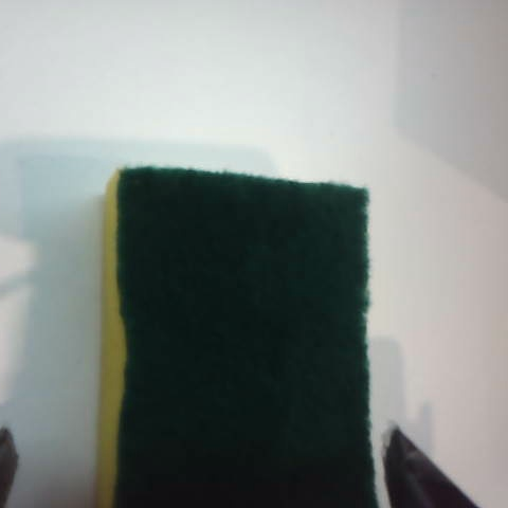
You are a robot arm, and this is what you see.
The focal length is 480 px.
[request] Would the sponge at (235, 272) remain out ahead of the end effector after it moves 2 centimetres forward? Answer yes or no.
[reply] Yes
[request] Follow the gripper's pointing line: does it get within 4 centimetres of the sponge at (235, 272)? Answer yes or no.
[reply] Yes
